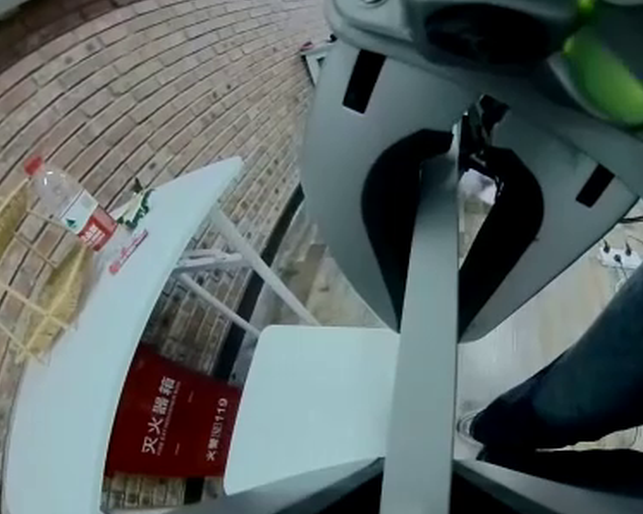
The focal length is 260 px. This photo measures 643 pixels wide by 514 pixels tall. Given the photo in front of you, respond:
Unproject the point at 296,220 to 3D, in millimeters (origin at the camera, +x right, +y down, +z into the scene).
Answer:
(-150, -217, 1663)

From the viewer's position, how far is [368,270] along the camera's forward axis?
9.8 cm

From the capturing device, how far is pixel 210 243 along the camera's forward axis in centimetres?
114.0

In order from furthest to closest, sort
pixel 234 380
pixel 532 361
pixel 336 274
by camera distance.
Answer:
pixel 336 274 → pixel 234 380 → pixel 532 361

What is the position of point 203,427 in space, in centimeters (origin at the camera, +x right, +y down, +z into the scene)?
(-41.8, 50.8, 74.3)

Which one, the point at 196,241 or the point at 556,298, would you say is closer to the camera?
the point at 556,298

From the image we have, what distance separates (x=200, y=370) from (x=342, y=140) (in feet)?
3.912

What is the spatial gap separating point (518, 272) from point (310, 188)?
0.074m

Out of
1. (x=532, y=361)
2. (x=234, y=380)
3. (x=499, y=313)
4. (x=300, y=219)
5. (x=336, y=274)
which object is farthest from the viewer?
(x=300, y=219)

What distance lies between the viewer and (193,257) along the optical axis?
0.775 metres

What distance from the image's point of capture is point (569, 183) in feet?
0.168

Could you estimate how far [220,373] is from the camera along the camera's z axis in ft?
3.553

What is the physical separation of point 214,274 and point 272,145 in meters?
0.772

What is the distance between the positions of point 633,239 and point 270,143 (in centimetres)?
196.2

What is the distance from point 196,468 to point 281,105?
174.8 cm

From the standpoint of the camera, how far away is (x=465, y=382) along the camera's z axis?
2.292ft

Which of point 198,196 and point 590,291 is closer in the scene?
point 198,196

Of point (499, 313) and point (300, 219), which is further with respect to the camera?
point (300, 219)

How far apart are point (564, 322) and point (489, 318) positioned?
40.09 inches

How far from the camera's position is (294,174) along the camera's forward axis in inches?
66.99

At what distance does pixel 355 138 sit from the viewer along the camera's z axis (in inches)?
3.00

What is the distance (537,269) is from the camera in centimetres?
6.4

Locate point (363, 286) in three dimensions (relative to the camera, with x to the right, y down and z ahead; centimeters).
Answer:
(1.6, 1.1, 10.5)
